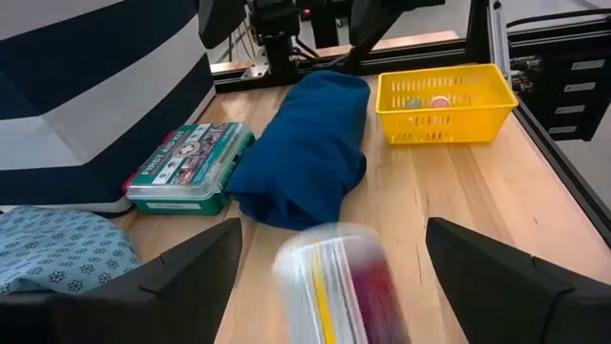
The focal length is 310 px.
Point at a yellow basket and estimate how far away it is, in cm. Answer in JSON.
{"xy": [468, 122], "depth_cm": 35.4}
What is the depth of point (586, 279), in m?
0.06
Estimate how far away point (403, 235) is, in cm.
29.9
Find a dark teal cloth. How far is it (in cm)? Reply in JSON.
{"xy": [302, 166], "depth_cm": 30.2}
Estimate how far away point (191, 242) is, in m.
0.08
